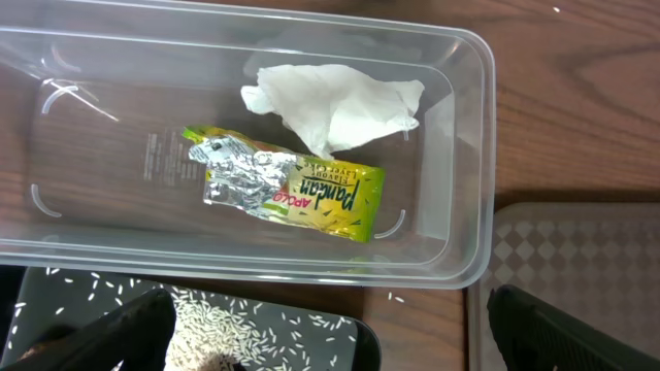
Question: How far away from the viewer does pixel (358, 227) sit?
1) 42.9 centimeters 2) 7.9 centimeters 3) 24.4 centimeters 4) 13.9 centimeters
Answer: 3)

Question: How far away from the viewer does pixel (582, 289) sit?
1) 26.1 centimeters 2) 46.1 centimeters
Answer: 1)

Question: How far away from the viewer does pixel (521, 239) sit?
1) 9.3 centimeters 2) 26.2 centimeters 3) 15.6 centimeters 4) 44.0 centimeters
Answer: 2)

